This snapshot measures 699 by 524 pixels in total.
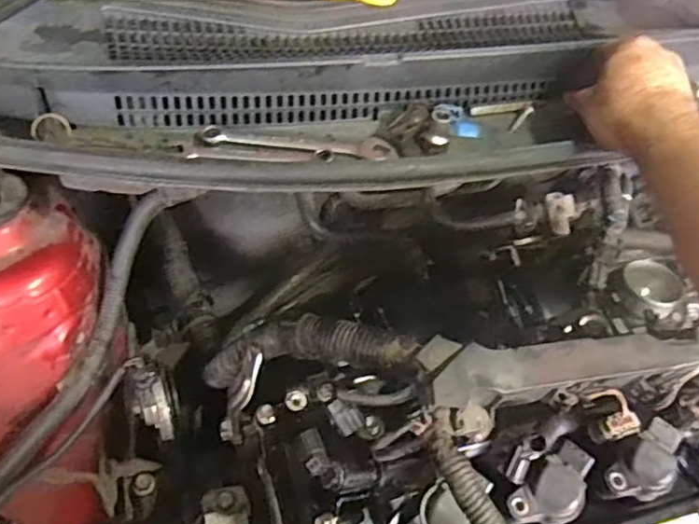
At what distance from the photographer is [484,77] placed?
55.3cm

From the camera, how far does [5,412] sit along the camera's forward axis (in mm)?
516

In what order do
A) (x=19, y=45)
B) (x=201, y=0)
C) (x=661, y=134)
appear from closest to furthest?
(x=661, y=134)
(x=19, y=45)
(x=201, y=0)

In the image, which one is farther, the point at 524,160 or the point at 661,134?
the point at 524,160

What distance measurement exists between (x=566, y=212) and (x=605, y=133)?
265 mm

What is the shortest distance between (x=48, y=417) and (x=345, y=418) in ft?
0.84

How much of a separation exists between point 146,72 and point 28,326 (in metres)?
0.22

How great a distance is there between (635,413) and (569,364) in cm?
8.9

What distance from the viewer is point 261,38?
0.52m

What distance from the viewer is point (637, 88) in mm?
440

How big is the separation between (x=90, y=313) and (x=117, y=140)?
0.506ft

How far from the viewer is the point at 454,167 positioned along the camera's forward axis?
46.2cm

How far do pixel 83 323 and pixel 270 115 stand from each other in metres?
0.24

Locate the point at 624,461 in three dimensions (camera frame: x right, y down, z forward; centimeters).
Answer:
(20.0, 14.6, 49.0)

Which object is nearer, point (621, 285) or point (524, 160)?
point (524, 160)

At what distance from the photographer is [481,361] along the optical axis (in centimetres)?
43.3

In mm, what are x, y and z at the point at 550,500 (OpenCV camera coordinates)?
(137, 164, 460)

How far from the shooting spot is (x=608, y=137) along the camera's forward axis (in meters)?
0.46

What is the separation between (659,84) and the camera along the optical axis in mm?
438

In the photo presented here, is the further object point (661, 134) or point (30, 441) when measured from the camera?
point (30, 441)

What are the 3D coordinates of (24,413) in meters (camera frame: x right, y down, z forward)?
(-0.282, 0.130, 0.532)

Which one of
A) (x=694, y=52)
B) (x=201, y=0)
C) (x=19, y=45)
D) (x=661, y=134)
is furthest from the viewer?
(x=694, y=52)

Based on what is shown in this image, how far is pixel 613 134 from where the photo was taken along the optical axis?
0.46m
